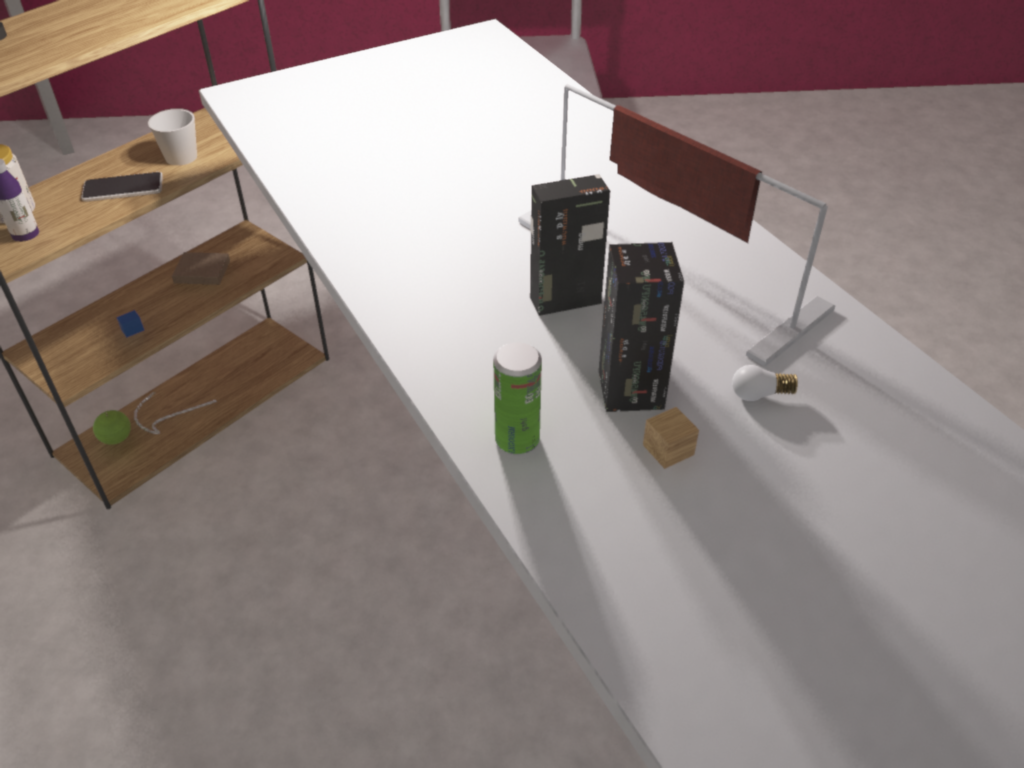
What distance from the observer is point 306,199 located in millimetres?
1498

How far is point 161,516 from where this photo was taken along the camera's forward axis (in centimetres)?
213.9

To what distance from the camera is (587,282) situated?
127.7 cm

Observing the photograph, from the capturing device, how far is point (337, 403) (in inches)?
94.14

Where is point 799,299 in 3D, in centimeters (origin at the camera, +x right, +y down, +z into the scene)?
(36.6, -10.8, 122.3)

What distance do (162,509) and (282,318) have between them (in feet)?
2.23

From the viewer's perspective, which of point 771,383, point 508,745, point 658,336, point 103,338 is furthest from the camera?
point 103,338

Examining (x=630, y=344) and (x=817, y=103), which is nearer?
(x=630, y=344)

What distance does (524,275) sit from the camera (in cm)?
135.8

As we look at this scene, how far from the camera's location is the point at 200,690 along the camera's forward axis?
1.84 meters

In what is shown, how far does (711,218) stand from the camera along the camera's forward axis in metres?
1.28

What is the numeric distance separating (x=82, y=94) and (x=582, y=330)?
279.0 centimetres

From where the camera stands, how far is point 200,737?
177.1 cm

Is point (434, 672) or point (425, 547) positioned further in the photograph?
point (425, 547)

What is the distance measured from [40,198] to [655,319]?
4.572ft

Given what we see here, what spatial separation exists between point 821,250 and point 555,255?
1842mm

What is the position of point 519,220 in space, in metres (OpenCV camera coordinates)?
(0.011, -0.246, 1.445)
